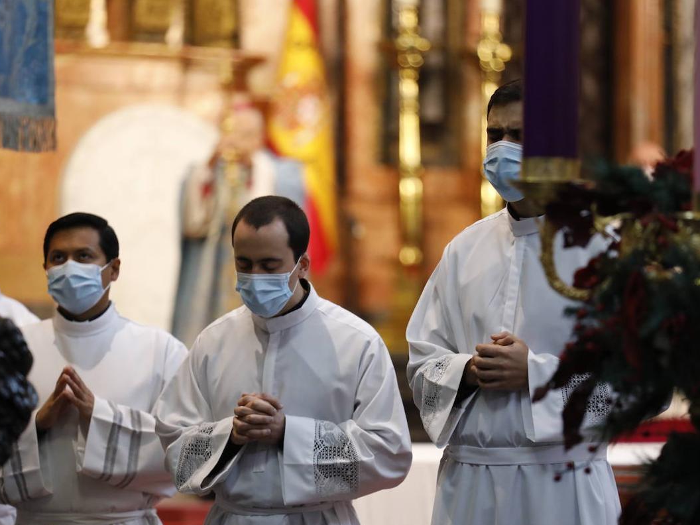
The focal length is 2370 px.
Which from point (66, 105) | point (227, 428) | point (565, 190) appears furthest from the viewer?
point (66, 105)

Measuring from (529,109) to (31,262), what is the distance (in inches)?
551

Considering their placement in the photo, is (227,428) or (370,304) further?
(370,304)

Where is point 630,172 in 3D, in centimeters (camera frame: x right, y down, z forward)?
(58, -19, 492)

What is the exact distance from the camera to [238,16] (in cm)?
1951

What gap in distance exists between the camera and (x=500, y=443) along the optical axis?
831 centimetres

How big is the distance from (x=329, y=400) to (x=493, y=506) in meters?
0.70

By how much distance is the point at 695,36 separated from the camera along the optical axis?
475cm

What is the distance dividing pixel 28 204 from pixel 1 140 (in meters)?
9.58

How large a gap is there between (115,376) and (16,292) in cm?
881

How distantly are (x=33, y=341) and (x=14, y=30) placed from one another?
1.39m

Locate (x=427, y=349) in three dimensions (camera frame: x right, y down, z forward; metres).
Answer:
(0.28, 0.32, 8.64)

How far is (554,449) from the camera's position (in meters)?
8.30

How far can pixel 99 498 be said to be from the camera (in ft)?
30.1

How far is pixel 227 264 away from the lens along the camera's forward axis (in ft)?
62.3

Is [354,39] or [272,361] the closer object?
[272,361]

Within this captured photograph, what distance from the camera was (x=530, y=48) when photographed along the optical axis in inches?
190

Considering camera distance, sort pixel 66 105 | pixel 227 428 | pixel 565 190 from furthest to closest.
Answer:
pixel 66 105
pixel 227 428
pixel 565 190

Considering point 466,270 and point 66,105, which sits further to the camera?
point 66,105

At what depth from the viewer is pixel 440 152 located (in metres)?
20.1

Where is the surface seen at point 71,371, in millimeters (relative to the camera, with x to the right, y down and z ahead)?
(-1046, 410, 8894)

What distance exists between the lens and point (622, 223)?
16.0 feet

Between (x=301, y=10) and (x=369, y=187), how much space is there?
5.10 ft
